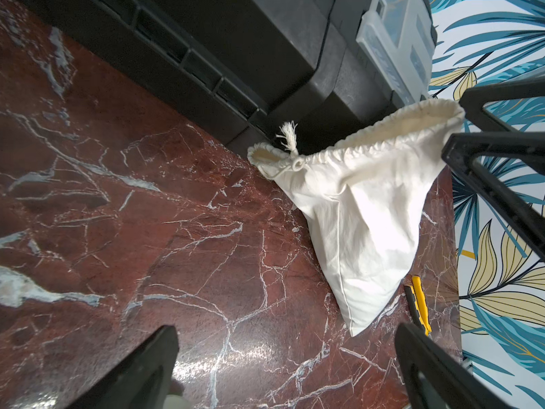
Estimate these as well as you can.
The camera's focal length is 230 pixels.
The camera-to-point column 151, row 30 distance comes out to 15 centimetres.
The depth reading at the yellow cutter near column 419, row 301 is 50 centimetres.
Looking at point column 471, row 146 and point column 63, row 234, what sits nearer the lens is point column 471, row 146.
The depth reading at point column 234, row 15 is 13 centimetres.
